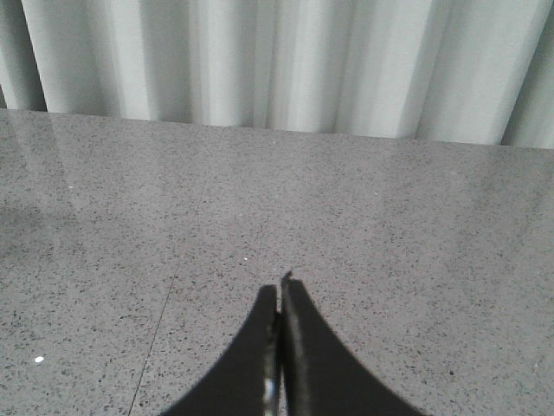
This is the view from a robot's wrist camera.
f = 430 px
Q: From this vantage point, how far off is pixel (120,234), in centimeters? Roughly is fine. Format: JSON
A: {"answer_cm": 45}
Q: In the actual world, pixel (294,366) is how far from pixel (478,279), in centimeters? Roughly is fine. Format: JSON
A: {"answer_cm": 40}
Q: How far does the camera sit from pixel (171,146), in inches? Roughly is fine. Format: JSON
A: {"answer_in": 24}
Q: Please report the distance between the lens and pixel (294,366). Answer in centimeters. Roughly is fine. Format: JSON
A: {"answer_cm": 8}
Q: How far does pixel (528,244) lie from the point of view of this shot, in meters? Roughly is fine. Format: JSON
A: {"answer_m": 0.48}
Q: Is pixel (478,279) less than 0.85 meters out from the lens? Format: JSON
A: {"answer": true}
